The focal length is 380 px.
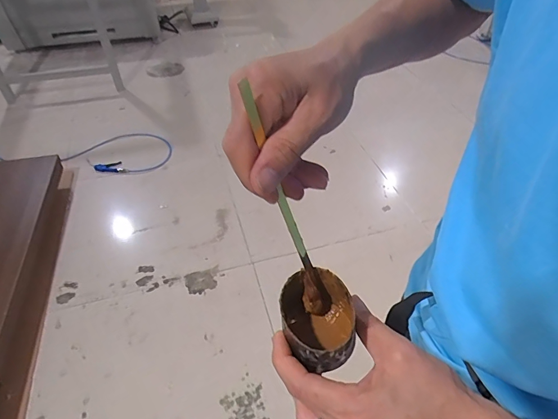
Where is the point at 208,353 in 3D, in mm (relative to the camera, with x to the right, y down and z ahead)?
(-253, 522, 1398)

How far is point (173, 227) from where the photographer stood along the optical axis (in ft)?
6.026

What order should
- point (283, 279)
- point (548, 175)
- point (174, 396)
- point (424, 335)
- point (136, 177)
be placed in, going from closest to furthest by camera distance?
point (548, 175) < point (424, 335) < point (174, 396) < point (283, 279) < point (136, 177)

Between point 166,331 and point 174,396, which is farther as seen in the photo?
point 166,331

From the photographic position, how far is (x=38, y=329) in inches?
57.17

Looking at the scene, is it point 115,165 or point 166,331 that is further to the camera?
point 115,165

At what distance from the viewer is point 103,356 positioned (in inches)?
55.30

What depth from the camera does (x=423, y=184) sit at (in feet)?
6.672

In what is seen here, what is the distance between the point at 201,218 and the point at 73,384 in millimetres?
835

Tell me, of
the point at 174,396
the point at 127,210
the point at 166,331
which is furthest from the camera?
the point at 127,210

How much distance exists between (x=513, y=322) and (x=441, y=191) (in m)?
1.894

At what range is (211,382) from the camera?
1325 millimetres

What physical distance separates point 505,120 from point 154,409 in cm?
136.1

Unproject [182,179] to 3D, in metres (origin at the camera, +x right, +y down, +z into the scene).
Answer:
(-0.530, -0.163, 2.120)

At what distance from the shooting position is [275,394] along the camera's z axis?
1278 mm

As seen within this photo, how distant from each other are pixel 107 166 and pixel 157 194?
1.323 ft

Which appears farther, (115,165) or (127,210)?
(115,165)

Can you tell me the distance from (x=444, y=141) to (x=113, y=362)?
6.421ft

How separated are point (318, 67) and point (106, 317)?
5.043 feet

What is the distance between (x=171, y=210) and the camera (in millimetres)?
1921

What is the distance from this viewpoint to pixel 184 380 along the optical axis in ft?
4.367

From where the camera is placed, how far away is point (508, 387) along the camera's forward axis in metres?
0.281

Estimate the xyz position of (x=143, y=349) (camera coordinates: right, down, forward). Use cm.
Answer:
(-50.0, 51.5, 142.7)
